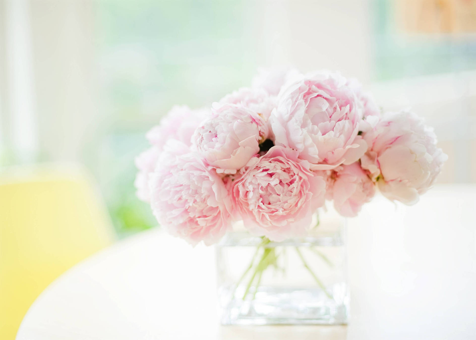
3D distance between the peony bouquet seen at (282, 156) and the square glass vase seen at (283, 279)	155mm
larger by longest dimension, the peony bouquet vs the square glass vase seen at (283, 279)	the peony bouquet
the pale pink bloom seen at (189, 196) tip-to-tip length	98mm
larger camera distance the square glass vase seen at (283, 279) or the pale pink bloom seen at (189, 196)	the square glass vase
